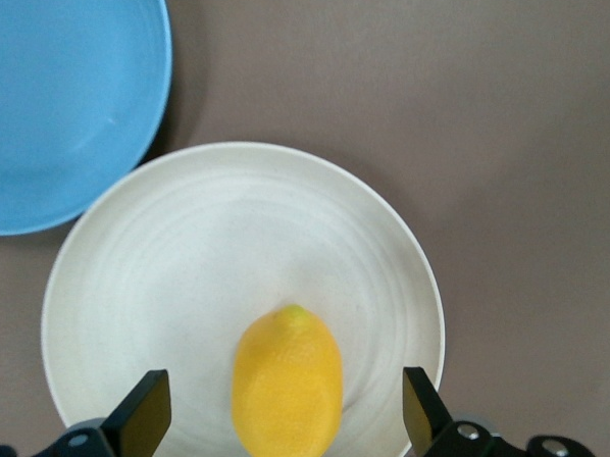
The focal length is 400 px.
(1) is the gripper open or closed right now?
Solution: The gripper is open.
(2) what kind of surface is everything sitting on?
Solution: It's a plain, greyish-brown flat surface.
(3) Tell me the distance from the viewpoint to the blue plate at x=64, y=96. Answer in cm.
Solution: 23.0 cm.
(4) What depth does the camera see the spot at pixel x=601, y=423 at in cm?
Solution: 25.0 cm.
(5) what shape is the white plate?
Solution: round
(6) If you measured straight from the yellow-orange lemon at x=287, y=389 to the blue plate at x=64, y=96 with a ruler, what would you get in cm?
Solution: 20.6 cm.
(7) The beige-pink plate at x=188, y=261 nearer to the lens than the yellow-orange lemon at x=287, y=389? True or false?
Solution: False.
